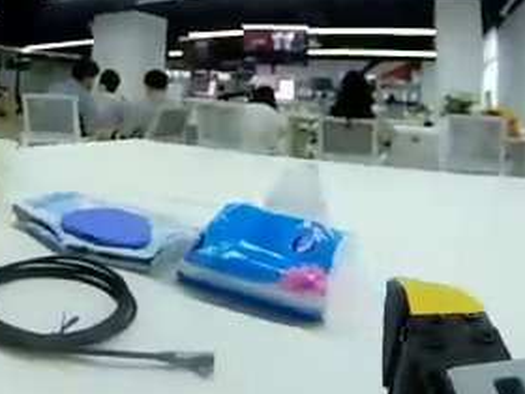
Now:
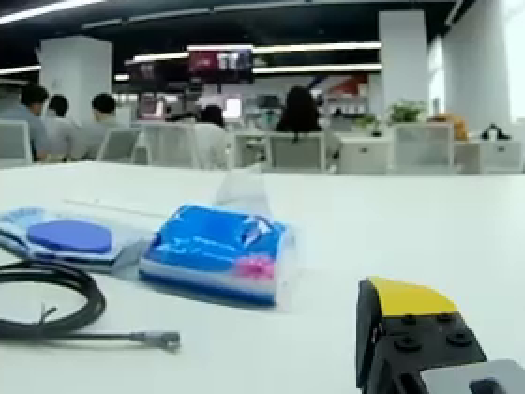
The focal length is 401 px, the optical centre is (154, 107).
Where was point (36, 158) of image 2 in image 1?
[84, 133]
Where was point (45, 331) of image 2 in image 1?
[69, 343]
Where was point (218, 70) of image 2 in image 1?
[272, 50]
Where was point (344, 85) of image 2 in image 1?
[397, 71]
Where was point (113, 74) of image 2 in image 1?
[167, 50]
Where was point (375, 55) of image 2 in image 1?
[430, 42]
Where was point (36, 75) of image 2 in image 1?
[89, 50]
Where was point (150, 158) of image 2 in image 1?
[201, 136]
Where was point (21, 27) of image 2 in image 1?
[75, 1]
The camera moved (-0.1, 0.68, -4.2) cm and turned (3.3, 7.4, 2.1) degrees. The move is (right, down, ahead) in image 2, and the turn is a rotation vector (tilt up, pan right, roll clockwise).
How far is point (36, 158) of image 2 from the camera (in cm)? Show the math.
In image 1: (84, 133)
Lens distortion: small
Without the rotation = (84, 133) rotated by (-3.3, -7.4, -2.1) degrees = (30, 161)
Parallax in x = 30 - 36 = -6 px, too small to triangulate
Depth by eye ≈ 321.5 cm
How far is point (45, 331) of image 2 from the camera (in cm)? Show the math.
In image 1: (69, 343)
Lens distortion: too large to triangulate
Depth by eye ≈ 23.5 cm
